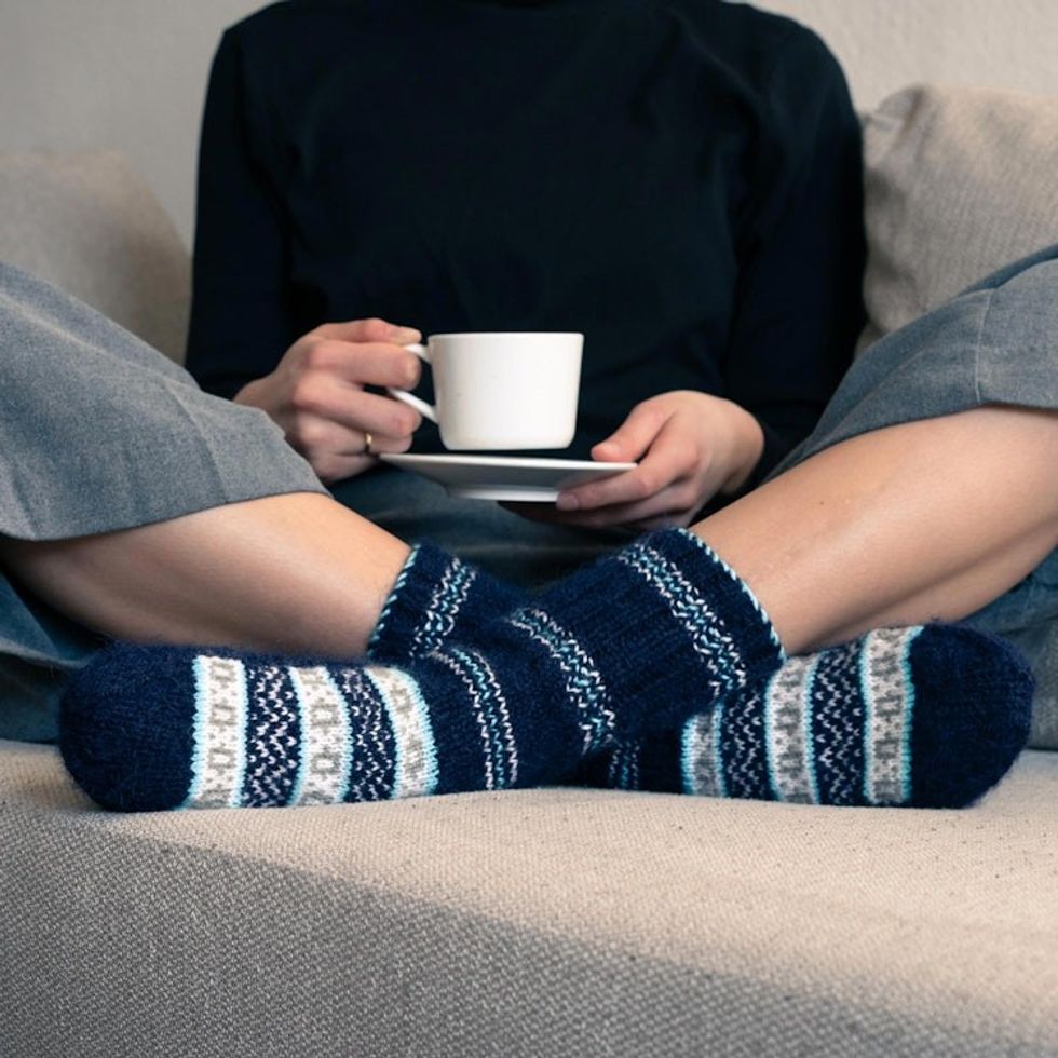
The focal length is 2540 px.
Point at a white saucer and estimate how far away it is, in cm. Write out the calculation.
Position in the image: (506, 474)
Endpoints: (379, 457), (634, 468)
Size in the image = √((634 - 379)² + (468 - 457)²) = 255 px
Physical size ≈ 13.4 cm
Distance from the camera = focal length × physical size / size in the image = 2540 × 13.4 / 255 = 133.5 cm
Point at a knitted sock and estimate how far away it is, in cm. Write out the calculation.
Position in the image: (426, 703)
Endpoints: (70, 762), (772, 633)
Size in the image = √((772 - 70)² + (762 - 633)²) = 714 px
Physical size ≈ 34.3 cm
Distance from the camera = focal length × physical size / size in the image = 2540 × 34.3 / 714 = 122.0 cm
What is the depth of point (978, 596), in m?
1.333
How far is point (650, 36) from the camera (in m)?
1.741
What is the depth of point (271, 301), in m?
1.738
